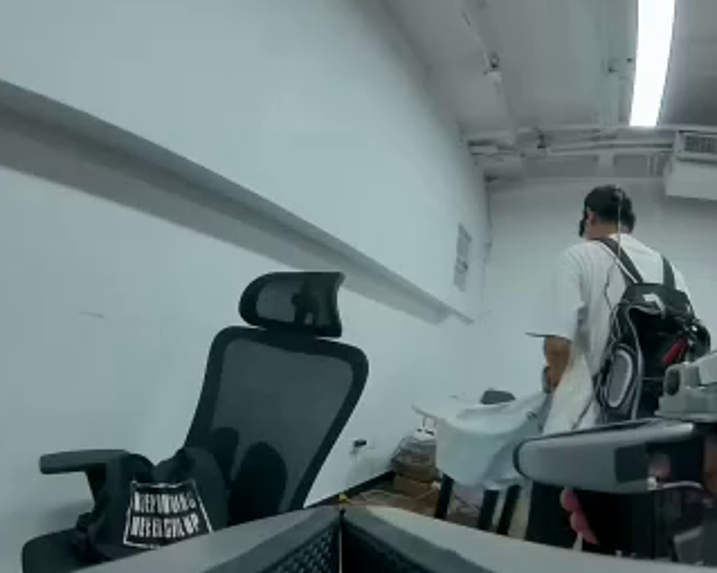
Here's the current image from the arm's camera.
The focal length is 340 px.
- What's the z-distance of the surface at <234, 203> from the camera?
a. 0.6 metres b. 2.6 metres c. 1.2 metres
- c
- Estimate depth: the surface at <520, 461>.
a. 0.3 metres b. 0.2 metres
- b
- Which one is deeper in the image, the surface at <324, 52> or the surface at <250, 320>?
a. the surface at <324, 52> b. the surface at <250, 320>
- a
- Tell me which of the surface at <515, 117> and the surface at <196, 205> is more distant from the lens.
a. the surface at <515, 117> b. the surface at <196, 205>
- a
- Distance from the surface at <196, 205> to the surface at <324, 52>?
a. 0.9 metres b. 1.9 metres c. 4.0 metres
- a
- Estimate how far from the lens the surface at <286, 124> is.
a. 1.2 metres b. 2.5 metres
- a
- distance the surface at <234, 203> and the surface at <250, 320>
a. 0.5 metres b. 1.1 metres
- a
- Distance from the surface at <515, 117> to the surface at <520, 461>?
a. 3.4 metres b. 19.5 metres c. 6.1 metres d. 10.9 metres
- a
